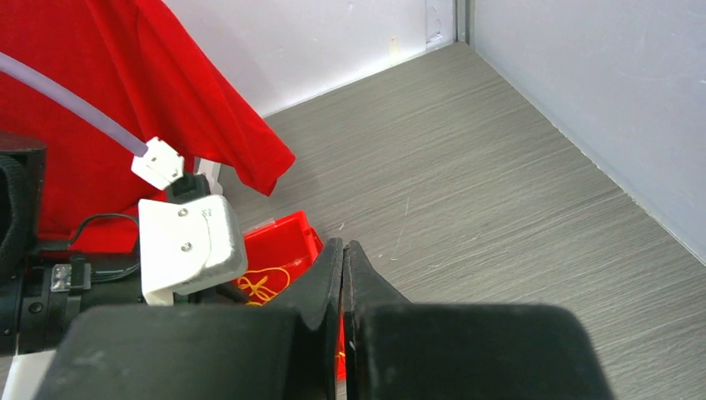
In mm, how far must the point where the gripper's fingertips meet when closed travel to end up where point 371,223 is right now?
334

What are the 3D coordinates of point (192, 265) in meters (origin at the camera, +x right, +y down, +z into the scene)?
(-0.076, 0.030, 0.175)

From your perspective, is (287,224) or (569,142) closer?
(287,224)

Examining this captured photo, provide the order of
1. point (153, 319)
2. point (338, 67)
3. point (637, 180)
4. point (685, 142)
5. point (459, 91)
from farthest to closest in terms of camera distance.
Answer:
point (338, 67) → point (459, 91) → point (637, 180) → point (685, 142) → point (153, 319)

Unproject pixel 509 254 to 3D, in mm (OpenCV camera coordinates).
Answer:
(185, 57, 411)

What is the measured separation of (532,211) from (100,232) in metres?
0.631

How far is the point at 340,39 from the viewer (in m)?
0.649

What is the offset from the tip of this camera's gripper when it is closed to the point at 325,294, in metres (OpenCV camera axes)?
(-0.003, 0.004, -0.062)

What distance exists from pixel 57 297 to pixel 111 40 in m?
0.232

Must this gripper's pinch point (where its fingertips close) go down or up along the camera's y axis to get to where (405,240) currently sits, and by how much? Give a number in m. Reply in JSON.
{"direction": "down", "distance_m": 0.027}

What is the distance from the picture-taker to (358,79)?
2.253 feet

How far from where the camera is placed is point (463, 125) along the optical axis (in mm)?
548

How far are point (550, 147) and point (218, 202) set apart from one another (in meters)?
0.461

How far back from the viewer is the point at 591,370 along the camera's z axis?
0.101 ft

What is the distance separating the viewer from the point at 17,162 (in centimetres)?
16.8

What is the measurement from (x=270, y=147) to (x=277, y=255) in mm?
134

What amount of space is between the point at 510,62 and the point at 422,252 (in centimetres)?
37.2

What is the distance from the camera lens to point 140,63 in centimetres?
33.5

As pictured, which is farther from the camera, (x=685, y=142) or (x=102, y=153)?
(x=102, y=153)

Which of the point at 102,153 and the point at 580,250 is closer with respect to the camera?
the point at 580,250

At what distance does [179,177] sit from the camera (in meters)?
0.196

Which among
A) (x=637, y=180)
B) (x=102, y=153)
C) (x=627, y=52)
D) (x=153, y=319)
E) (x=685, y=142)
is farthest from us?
(x=102, y=153)

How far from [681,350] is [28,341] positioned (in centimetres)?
48.9

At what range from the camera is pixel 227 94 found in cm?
36.0

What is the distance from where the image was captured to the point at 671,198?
38.9 centimetres

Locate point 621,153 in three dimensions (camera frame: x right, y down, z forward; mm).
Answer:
(332, -62, 433)

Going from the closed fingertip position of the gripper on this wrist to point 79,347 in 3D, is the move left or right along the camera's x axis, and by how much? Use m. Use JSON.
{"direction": "left", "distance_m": 0.021}
